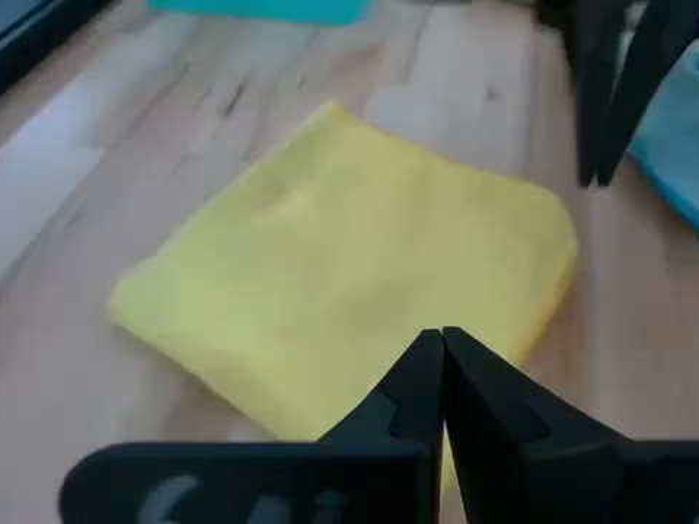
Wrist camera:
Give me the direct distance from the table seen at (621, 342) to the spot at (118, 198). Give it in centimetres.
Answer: In the real scene, the table seen at (621, 342) and the spot at (118, 198) are separated by 24.8 cm, point to point.
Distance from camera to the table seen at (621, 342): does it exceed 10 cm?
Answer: yes
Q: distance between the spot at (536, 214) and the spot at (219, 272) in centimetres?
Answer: A straight line from the spot at (536, 214) to the spot at (219, 272) would be 15.1 cm long.
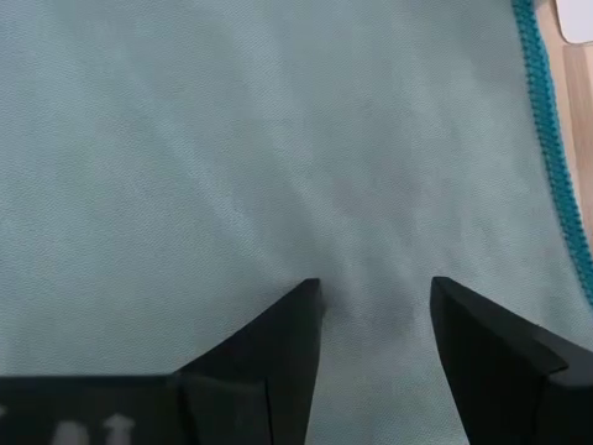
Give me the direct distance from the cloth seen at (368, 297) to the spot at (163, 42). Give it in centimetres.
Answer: In the real scene, the cloth seen at (368, 297) and the spot at (163, 42) are separated by 8.7 cm, point to point.
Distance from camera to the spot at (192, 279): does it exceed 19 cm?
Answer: no
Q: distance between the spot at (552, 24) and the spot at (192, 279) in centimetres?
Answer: A straight line from the spot at (552, 24) to the spot at (192, 279) would be 13.5 cm long.
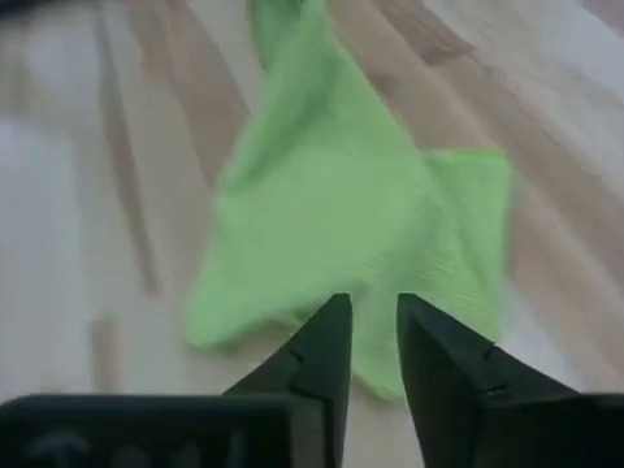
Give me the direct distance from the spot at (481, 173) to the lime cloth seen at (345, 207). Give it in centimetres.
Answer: In the real scene, the spot at (481, 173) and the lime cloth seen at (345, 207) are separated by 8.4 cm, point to point.
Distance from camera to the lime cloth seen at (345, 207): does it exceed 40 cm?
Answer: no
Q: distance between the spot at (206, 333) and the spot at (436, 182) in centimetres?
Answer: A straight line from the spot at (206, 333) to the spot at (436, 182) would be 15.0 cm long.
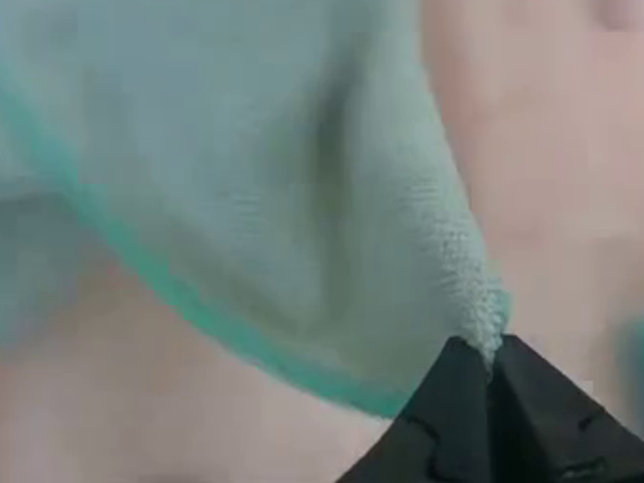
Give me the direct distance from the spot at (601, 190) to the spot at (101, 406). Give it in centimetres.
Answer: In the real scene, the spot at (601, 190) and the spot at (101, 406) are separated by 28.5 cm, point to point.
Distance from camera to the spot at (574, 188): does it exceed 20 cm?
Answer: yes
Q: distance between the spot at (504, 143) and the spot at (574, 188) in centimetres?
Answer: A straight line from the spot at (504, 143) to the spot at (574, 188) would be 5.0 cm long.
